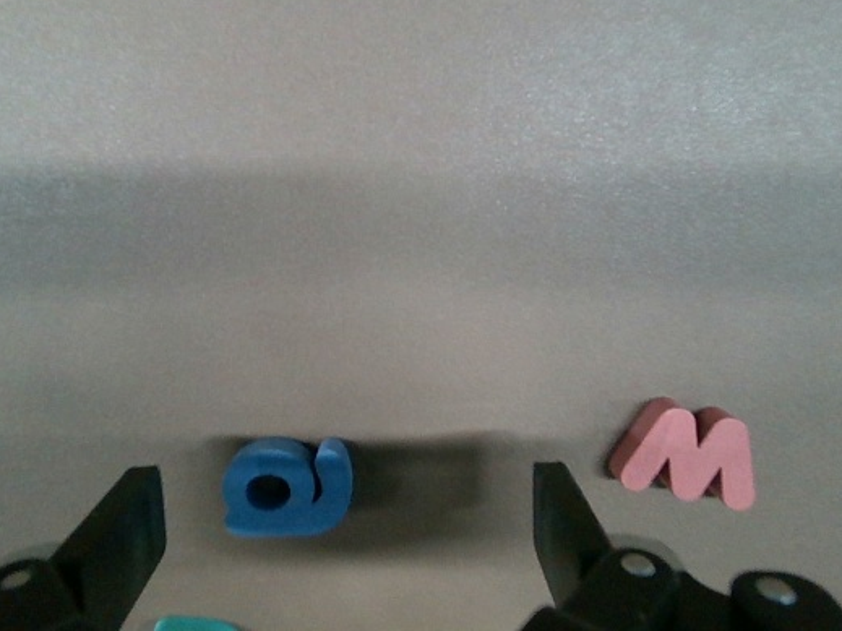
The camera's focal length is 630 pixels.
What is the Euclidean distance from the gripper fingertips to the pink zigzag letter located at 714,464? 9.3 cm.
